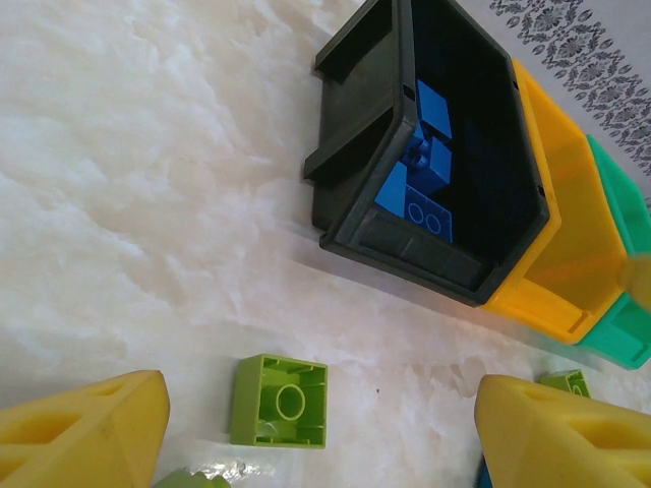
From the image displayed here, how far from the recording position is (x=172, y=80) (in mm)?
197

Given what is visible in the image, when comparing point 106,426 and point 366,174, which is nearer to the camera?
point 106,426

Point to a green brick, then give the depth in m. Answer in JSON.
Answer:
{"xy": [280, 402], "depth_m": 0.158}

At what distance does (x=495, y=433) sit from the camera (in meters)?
0.085

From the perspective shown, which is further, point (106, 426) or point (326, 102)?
point (326, 102)

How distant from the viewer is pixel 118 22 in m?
0.190

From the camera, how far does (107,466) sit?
0.228ft

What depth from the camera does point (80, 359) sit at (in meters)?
0.135

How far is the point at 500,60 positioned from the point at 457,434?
0.820ft

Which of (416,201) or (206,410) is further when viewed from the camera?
(416,201)

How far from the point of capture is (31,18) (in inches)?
6.48

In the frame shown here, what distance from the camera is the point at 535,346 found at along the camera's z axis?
32.7cm

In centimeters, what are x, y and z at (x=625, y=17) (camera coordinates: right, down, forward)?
(36.6, -27.4, 47.4)

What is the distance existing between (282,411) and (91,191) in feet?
0.373

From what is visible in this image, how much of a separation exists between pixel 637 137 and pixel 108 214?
2.583 ft

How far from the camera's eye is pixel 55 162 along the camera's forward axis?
151 mm

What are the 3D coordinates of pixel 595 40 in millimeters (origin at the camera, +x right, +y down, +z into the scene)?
(350, -262, 500)

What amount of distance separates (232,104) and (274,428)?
6.40 inches
